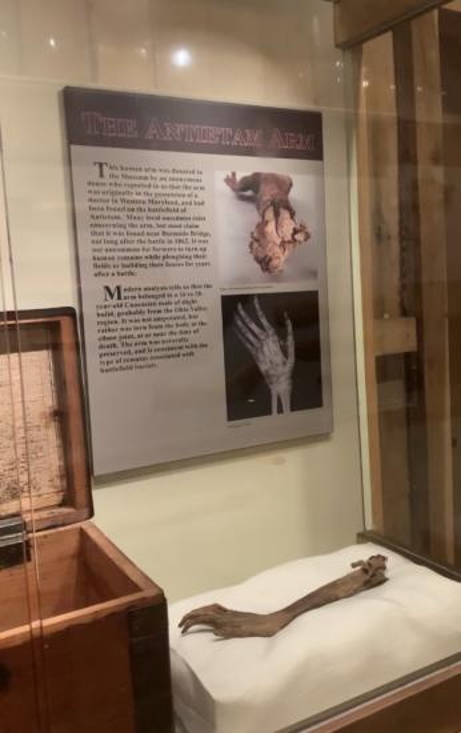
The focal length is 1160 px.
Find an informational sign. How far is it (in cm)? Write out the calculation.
Pixel: (197, 275)
Endpoints: (181, 99), (213, 451)
Size in the image = sqrt((213 - 181)**2 + (451 - 99)**2) = 353 px
Actual size ~ 69.0 cm
Distance = focal length * actual size / size in the image = 1160 * 69.0 / 353 = 226.7 cm
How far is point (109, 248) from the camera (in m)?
2.144
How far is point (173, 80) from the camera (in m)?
2.195
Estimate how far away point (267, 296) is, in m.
2.367
